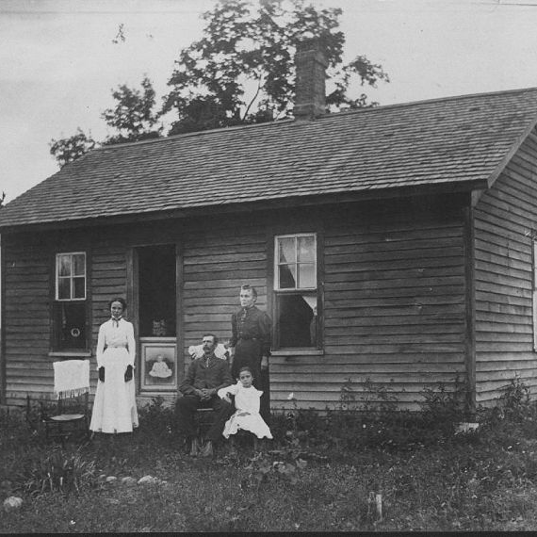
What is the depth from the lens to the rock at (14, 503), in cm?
793.4
